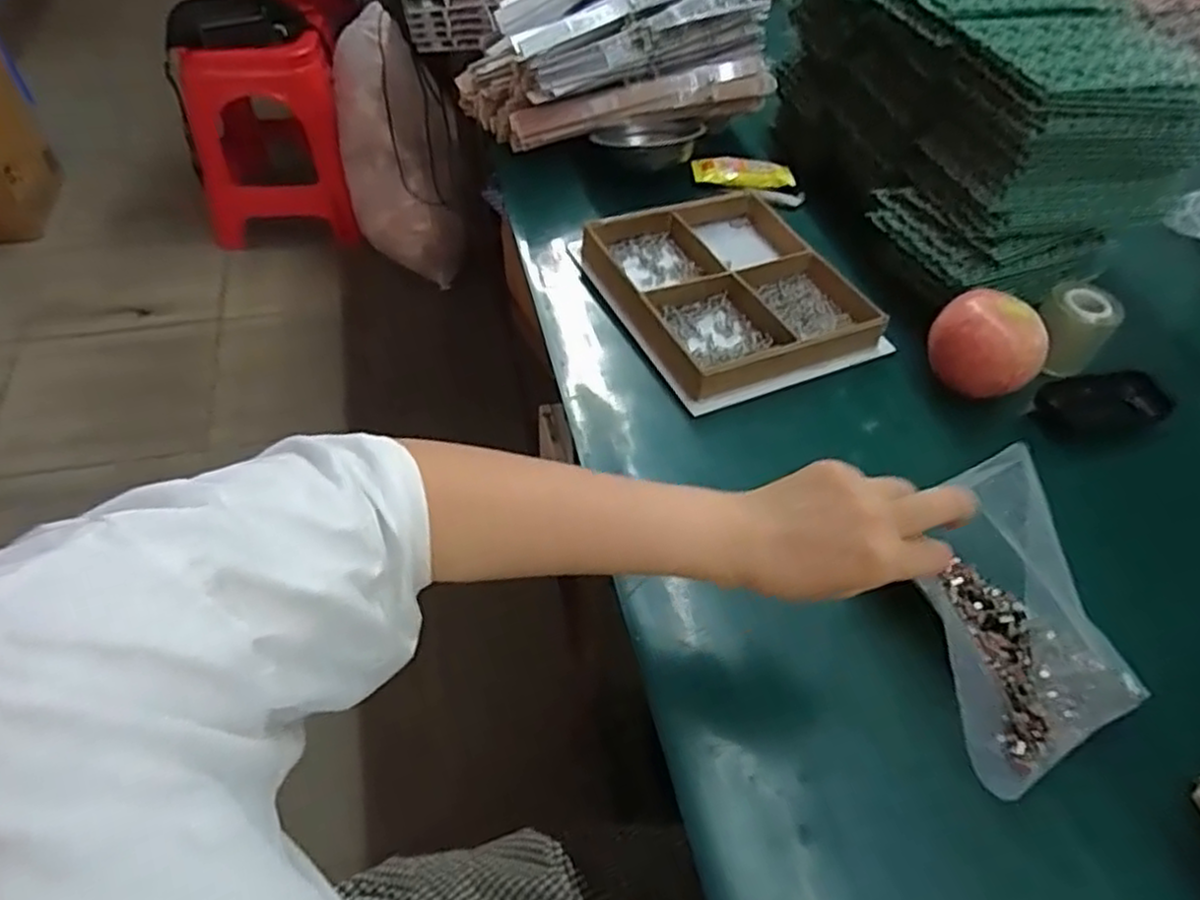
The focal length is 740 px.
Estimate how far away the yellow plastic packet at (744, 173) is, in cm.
84.9
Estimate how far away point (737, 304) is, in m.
0.691
